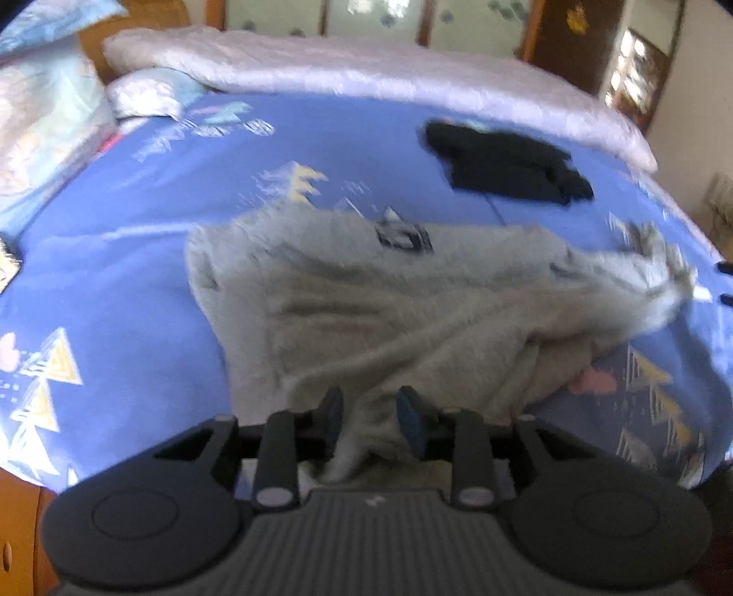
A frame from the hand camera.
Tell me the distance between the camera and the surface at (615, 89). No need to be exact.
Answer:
About 202 cm.
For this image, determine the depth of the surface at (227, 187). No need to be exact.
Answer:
About 41 cm.
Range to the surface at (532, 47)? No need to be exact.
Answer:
About 160 cm.
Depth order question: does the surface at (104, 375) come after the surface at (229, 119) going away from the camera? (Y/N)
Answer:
N.
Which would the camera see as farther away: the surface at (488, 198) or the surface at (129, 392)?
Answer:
The surface at (488, 198).
